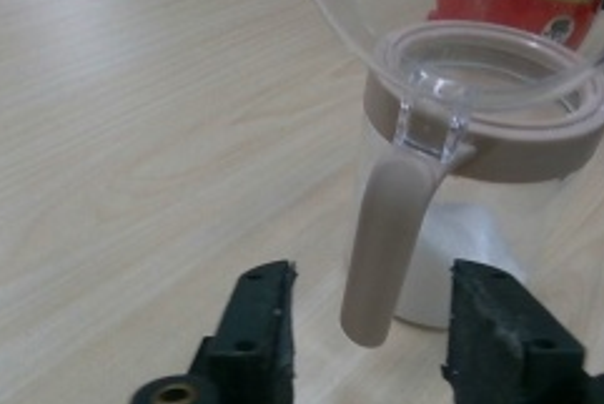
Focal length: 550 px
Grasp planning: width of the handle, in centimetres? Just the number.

1.6

